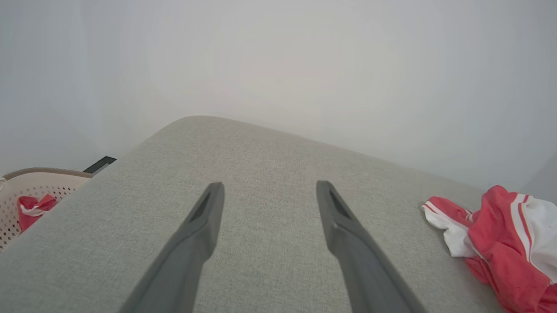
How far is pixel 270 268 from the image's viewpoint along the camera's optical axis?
0.798 feet

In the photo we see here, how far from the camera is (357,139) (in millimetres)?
645

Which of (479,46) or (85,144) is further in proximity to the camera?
(85,144)

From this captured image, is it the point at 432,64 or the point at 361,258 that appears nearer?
the point at 361,258

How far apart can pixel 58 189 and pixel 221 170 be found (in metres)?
0.539

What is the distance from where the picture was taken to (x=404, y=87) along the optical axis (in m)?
0.564

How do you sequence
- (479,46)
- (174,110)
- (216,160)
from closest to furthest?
(216,160) → (479,46) → (174,110)

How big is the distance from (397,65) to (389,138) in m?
0.194

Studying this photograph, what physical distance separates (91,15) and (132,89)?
0.203 meters

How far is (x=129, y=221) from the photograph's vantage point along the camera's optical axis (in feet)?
0.849

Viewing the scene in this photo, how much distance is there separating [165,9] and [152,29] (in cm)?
6.4

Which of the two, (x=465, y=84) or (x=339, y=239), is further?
(x=465, y=84)

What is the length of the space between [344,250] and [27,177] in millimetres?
777

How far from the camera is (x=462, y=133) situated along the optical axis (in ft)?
2.016

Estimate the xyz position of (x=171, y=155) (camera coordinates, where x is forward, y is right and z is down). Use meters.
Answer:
(0.369, -0.172, -0.001)

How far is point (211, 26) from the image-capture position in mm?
534

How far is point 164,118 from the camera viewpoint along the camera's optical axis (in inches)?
27.11

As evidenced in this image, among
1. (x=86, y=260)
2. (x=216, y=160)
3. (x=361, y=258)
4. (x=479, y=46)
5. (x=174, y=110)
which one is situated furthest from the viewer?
(x=174, y=110)

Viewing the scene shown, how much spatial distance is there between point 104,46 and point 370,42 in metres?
0.684

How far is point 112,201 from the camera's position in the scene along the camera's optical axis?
27.8 cm

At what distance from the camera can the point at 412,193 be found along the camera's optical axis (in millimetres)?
386

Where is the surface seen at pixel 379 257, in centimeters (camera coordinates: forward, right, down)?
(6.5, 2.8, 2.8)

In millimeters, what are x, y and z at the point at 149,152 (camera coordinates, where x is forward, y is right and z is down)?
(367, -207, -7)
